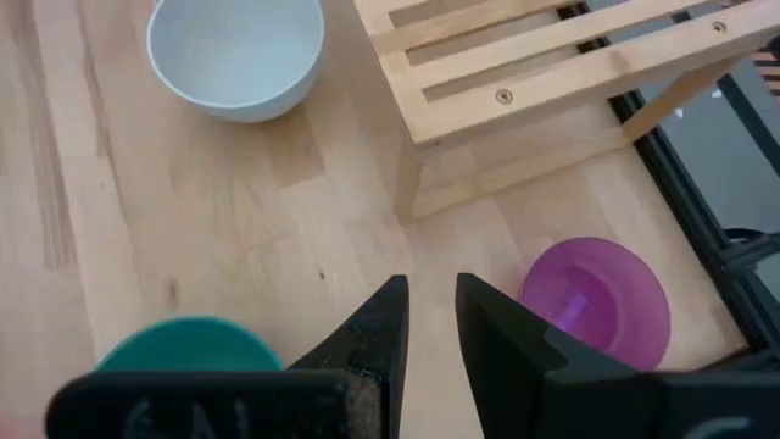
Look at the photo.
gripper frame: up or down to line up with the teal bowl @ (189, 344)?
down
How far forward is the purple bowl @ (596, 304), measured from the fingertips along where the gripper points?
20.7 centimetres
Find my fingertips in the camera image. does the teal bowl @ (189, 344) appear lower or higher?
lower
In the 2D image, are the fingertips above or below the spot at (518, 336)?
above
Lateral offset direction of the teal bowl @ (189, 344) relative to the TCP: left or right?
left
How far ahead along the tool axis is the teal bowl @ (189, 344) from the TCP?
16.4 centimetres
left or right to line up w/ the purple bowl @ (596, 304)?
right
